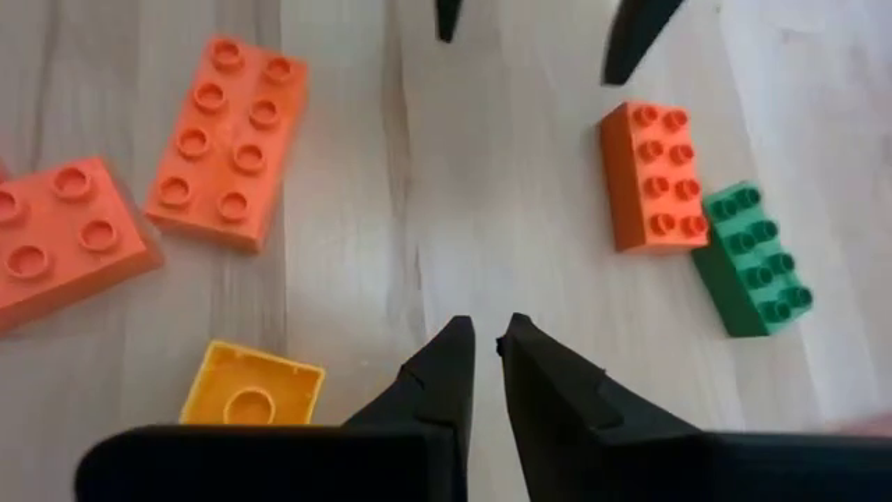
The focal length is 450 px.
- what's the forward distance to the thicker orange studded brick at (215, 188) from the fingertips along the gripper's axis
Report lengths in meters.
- 0.03 meters
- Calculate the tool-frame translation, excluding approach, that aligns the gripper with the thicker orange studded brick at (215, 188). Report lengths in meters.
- 0.08 meters to the left and 0.03 meters up
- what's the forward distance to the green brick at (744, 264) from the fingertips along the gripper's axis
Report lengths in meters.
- 0.08 meters
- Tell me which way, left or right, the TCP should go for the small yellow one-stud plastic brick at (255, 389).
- left
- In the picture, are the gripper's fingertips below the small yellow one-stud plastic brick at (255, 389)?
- no
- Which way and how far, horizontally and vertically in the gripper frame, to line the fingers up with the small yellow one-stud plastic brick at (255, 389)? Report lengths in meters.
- 0.06 meters to the left and 0.02 meters down
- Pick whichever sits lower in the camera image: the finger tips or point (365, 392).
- point (365, 392)
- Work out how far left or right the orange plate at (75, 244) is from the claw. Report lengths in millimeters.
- 110 millimeters to the left
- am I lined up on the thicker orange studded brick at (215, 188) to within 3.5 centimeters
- no
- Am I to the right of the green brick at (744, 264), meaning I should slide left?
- no
